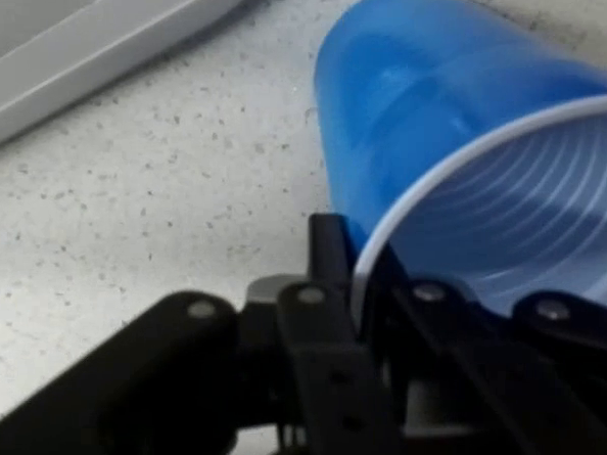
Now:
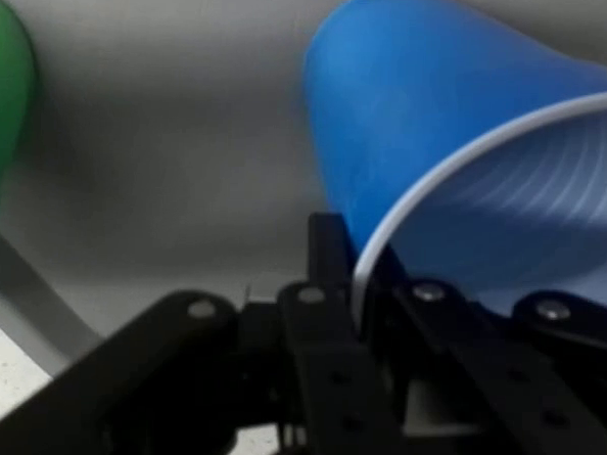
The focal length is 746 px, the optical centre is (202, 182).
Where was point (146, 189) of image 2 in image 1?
out of view
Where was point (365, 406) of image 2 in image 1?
on the gripper
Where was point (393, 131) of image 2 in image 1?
moved
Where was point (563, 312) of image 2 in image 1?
on the gripper
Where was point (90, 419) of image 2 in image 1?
on the gripper
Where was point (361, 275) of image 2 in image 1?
on the gripper
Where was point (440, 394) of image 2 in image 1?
on the gripper
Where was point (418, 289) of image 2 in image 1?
on the gripper
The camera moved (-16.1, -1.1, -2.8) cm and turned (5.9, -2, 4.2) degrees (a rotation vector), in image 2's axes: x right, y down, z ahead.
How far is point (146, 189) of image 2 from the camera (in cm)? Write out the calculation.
In image 1: out of view, so can't triangulate
Depth ≈ 28.2 cm
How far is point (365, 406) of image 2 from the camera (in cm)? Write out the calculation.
In image 1: it moves with the camera, so can't triangulate
Depth ≈ 9.1 cm
